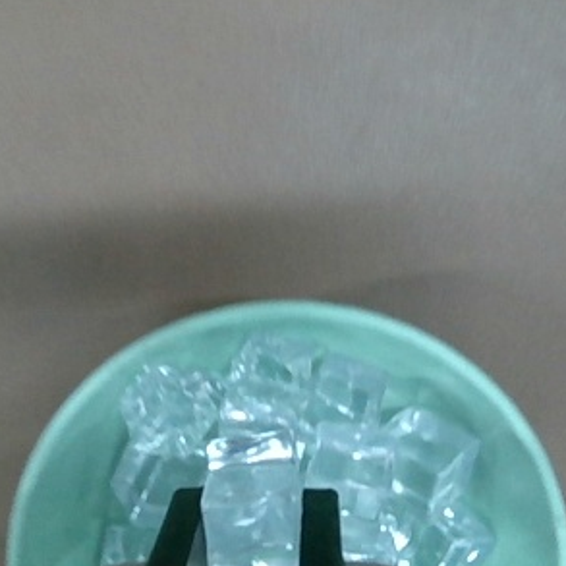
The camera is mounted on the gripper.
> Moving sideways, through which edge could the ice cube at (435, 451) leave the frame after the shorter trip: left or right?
Right
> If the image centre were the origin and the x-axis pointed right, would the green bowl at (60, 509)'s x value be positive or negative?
Negative
